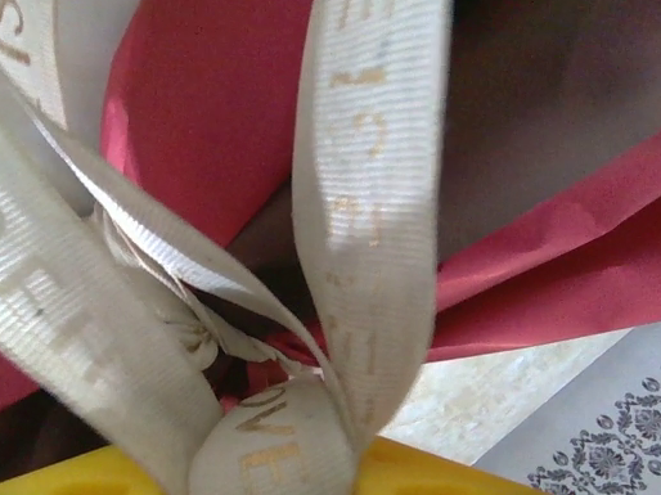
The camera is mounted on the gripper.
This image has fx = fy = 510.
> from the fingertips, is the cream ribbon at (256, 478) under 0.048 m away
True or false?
true
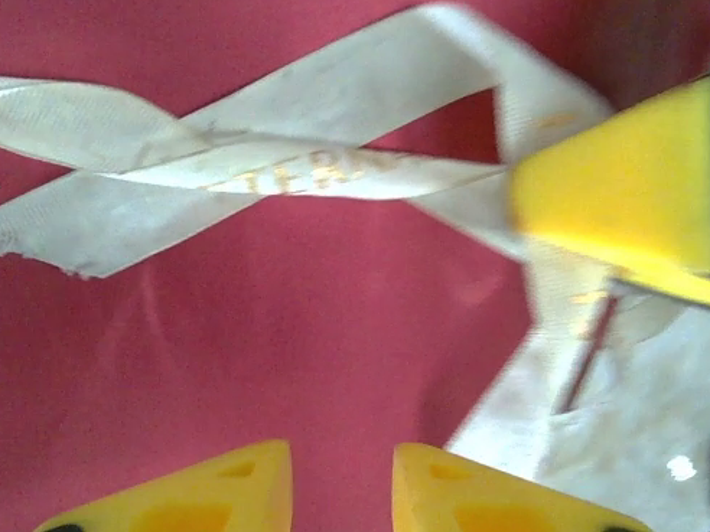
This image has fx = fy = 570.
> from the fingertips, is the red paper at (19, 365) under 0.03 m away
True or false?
false
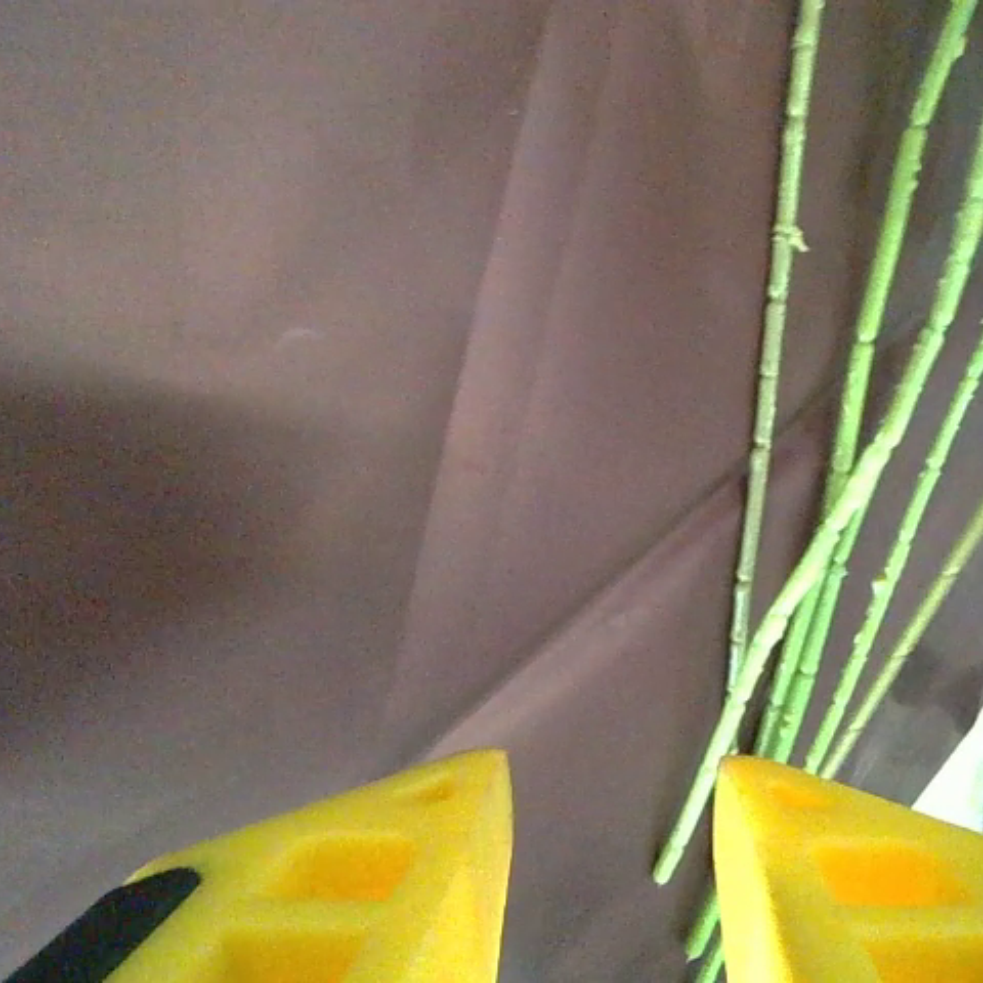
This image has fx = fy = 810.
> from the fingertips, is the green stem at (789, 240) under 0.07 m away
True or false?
false
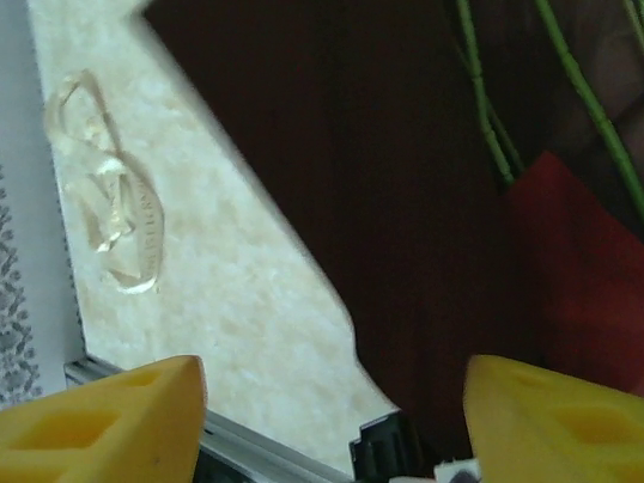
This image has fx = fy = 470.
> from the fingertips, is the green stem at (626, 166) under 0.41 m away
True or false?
true
